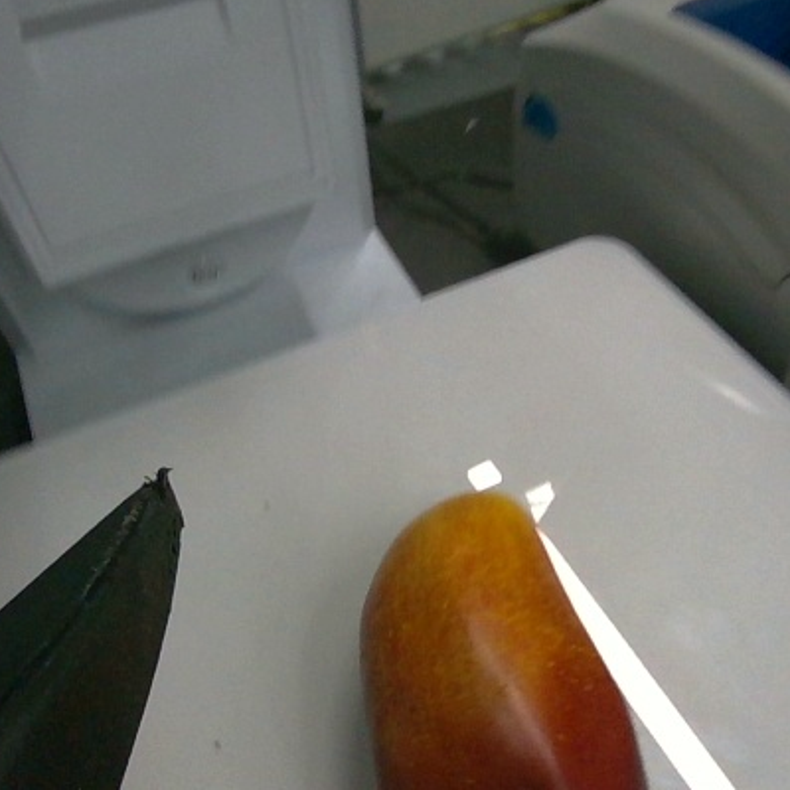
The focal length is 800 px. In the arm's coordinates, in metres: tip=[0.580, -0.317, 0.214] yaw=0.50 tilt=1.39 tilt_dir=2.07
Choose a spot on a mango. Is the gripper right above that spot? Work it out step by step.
Mango: pixel (488, 686)
Spot straight below the gripper: (496, 775)
Gap right in the picture ≈ -0.001 m
Gap up in the picture ≈ 0.017 m
Picture right, in the arm's axes = (cos(yaw), sin(yaw)) = (cos(0.50), sin(0.50)) = (0.878, 0.479)
Picture up, in the arm's axes = (-sin(yaw), cos(yaw)) = (-0.479, 0.878)
Move = gap right * picture right + gap up * picture up = -0.001 * (0.878, 0.479) + 0.017 * (-0.479, 0.878) = (-0.009, 0.014) m
Target = tip + move = (0.580, -0.317) + (-0.009, 0.014) = (0.571, -0.303) m
Length of the move = sqrt((-0.009)^2 + 0.014^2) = 0.017 m
Lined up (within 0.02 m)? 0.017 < 0.02, so yes
